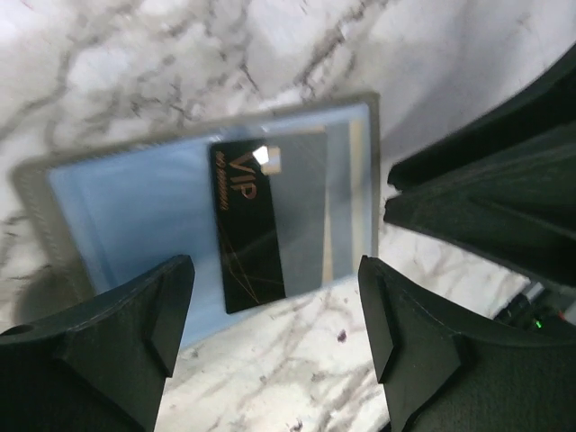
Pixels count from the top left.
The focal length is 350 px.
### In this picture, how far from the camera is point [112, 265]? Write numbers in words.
fourteen centimetres

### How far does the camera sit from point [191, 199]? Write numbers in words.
fifteen centimetres

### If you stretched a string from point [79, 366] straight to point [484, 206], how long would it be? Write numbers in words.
fifteen centimetres

